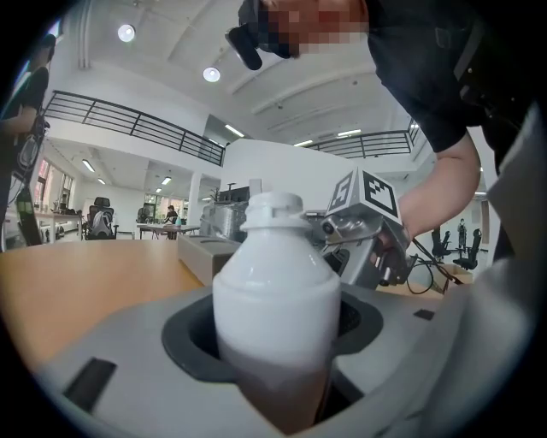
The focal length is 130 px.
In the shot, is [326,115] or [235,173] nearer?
[235,173]

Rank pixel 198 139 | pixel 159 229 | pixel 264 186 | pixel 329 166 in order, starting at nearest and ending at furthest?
pixel 159 229 < pixel 329 166 < pixel 264 186 < pixel 198 139

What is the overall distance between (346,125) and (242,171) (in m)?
7.813

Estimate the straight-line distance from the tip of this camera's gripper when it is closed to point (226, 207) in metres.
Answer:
1.665

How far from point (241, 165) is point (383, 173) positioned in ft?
17.800

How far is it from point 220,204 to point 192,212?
4029mm

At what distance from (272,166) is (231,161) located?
7.999ft

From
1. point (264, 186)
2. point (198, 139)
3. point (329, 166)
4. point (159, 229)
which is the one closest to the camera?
point (159, 229)

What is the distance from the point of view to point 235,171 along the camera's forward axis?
5070mm

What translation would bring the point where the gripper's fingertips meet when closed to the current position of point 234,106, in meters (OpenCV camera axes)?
(-2.232, -6.382, 5.852)

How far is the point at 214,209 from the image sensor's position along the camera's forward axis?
1.706 m

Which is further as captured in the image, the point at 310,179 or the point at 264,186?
the point at 264,186

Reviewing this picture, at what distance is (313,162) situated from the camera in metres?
3.221

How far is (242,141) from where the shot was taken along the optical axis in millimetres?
5070

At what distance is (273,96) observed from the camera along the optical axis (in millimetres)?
5689

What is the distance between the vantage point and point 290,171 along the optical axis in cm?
359.1

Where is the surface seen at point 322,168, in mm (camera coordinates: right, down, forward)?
(1266, -1203, 3073)

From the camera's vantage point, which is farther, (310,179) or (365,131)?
(365,131)

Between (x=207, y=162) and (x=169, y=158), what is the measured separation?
1.621 meters

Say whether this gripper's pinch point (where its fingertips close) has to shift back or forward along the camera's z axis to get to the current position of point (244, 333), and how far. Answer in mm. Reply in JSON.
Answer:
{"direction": "back", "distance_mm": 51}

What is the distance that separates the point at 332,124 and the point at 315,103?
2.029 meters

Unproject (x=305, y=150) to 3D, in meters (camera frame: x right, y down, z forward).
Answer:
(0.918, -1.843, 3.372)

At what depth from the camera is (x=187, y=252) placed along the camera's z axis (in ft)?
1.136

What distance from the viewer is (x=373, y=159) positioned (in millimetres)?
3867

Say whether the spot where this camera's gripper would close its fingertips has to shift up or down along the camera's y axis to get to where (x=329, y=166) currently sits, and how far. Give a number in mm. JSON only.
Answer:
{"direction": "up", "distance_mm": 1303}

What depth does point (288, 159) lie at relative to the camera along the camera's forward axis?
12.004 feet

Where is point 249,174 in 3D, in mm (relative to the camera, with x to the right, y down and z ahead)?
(-846, -1531, 4545)
